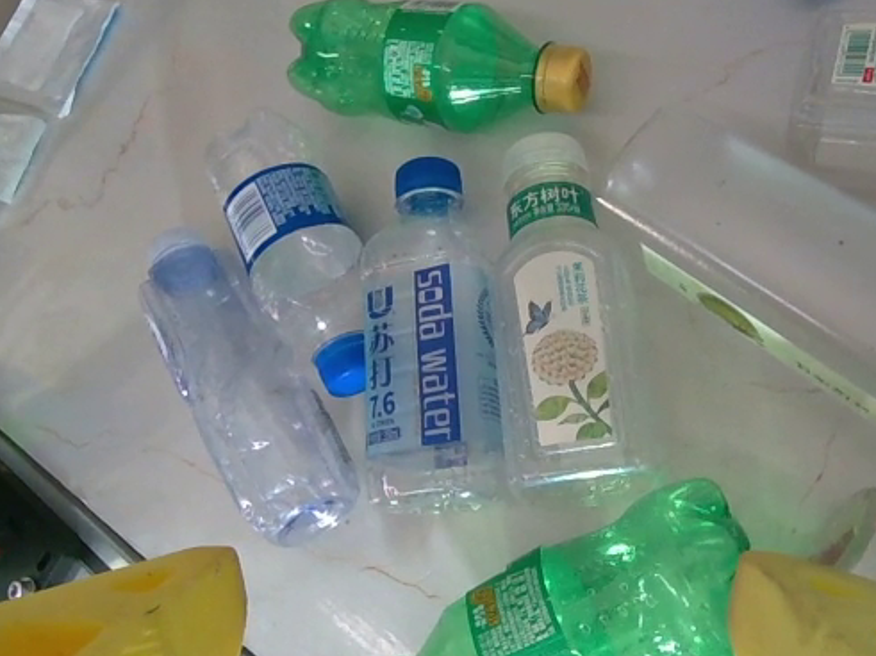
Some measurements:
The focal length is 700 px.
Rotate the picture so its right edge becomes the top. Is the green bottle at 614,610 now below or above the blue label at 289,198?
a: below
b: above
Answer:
b
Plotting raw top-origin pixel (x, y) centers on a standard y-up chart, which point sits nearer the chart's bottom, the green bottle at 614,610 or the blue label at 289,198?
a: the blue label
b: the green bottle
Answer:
a
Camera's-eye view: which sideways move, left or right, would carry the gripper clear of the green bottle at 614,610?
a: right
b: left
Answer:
b
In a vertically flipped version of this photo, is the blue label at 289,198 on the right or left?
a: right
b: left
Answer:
b
